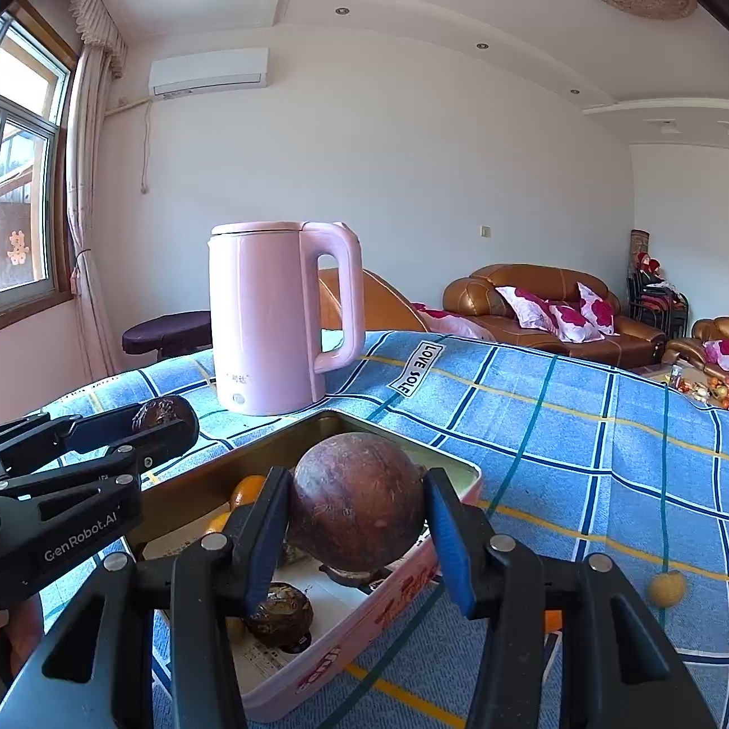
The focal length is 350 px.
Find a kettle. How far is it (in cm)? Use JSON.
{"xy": [271, 360], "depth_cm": 36.8}
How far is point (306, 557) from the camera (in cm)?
20.0
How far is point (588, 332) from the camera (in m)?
2.060
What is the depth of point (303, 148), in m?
1.883
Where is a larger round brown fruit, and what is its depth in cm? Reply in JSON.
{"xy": [355, 499], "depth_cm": 9.7}
